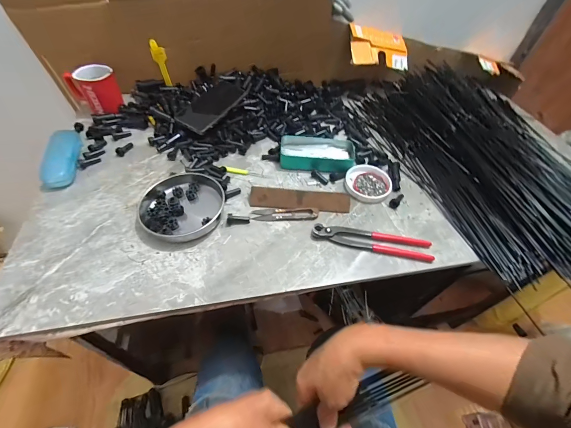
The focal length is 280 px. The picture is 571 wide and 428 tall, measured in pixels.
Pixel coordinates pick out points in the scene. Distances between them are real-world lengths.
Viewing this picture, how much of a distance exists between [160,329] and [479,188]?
1094 mm

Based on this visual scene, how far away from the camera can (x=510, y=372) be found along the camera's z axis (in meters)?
0.254

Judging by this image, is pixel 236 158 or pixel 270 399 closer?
pixel 270 399

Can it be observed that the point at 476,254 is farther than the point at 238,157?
No

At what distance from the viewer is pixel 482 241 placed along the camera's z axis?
47.9 cm

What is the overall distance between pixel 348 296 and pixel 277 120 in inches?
32.02

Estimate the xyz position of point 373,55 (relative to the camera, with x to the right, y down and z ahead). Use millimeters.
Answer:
(228, -408, 718)

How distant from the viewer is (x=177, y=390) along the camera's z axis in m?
0.924

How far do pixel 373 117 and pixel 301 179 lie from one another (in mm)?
308

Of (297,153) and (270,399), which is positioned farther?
(297,153)

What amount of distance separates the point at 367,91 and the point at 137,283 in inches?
29.29

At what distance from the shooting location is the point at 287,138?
0.599 meters

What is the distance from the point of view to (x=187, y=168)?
553 millimetres

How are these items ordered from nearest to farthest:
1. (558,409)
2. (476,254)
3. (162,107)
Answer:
(558,409) → (476,254) → (162,107)

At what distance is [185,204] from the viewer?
1.692 ft

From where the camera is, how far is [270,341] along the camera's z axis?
1123 millimetres

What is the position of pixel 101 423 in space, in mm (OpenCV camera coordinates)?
(-611, 694, 922)

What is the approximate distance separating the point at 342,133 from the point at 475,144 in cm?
27.7

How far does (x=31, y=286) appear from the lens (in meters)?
0.394

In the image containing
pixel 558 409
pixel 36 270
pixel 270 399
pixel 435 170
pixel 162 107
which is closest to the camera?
pixel 558 409

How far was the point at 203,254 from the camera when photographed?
1.445 feet

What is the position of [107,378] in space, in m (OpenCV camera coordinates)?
(-0.621, 0.575, 0.968)

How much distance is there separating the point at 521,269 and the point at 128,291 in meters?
0.607
